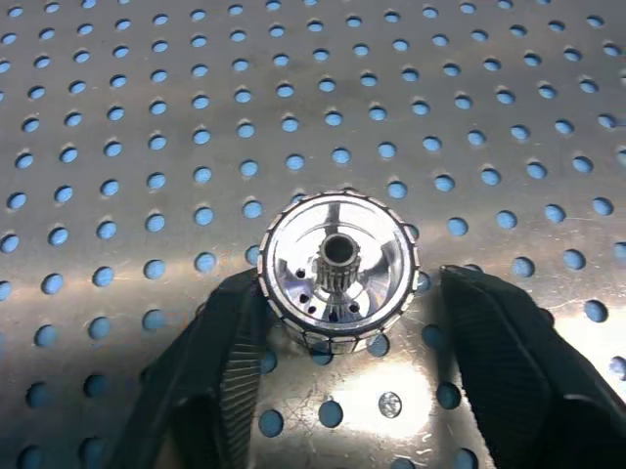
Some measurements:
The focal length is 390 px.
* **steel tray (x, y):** (x=117, y=89)
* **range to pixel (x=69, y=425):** 98 mm.
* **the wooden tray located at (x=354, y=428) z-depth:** Not in view.
